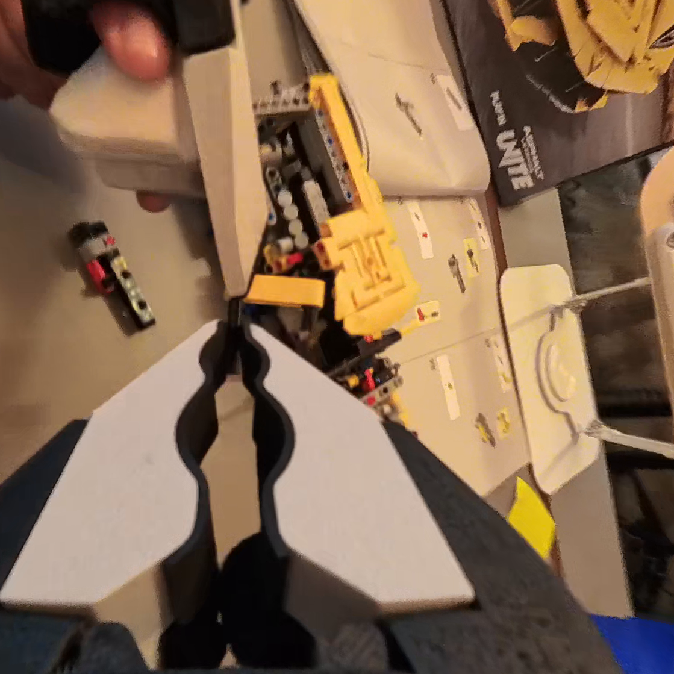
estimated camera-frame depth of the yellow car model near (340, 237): 253 millimeters
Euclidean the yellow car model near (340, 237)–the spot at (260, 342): 144 millimeters
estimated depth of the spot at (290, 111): 279 millimeters
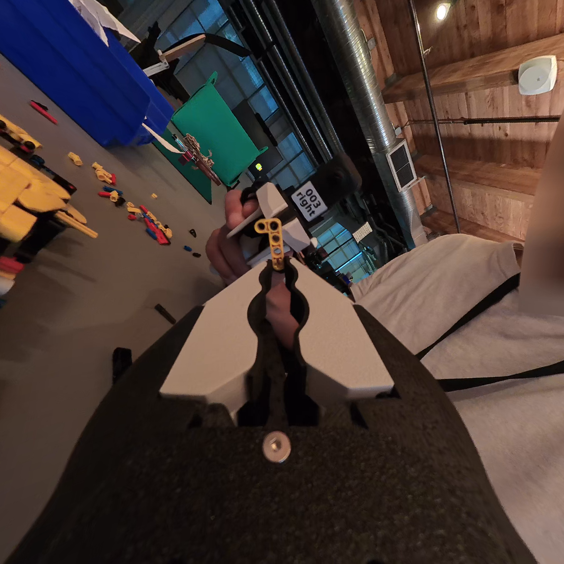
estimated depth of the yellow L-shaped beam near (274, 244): 136 millimeters
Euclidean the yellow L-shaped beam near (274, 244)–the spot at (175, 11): 7299 millimeters
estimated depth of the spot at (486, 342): 271 millimeters
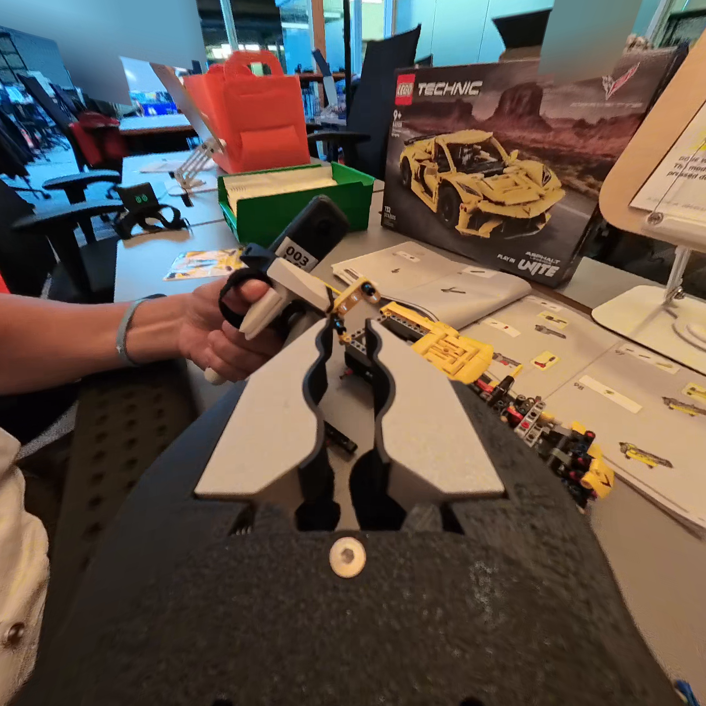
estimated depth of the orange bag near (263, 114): 918 millimeters
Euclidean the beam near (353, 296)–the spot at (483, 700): 147 millimeters
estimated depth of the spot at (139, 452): 244 millimeters
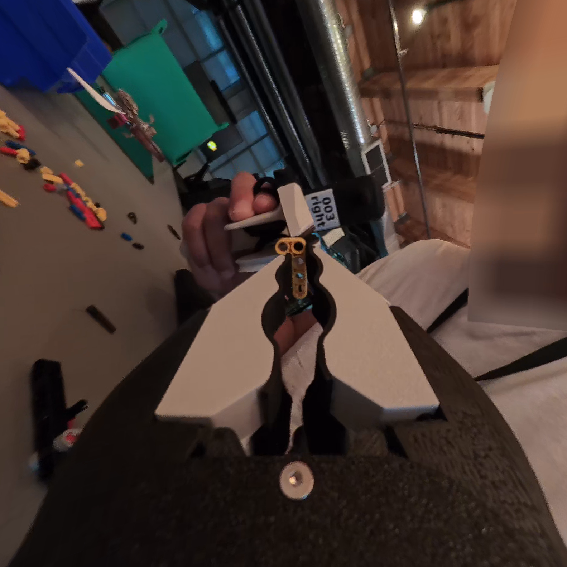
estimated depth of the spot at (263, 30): 4424 millimeters
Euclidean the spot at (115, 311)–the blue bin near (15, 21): 302 millimeters
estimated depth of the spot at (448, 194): 3460 millimeters
